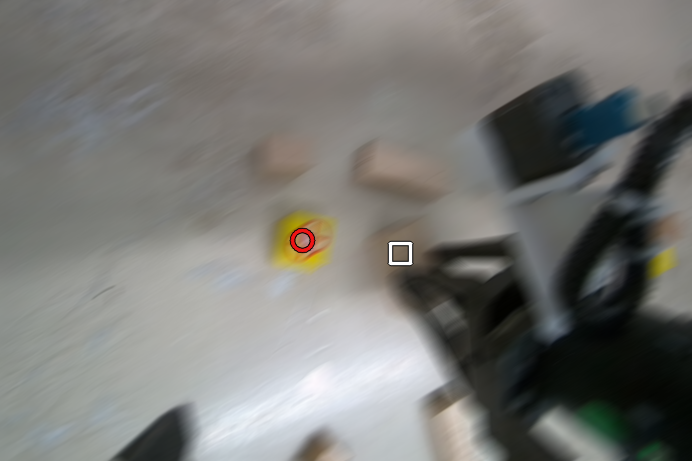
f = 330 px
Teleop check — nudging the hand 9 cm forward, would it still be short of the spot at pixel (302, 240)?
Yes
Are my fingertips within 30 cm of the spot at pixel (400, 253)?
Yes
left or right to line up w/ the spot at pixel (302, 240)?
left
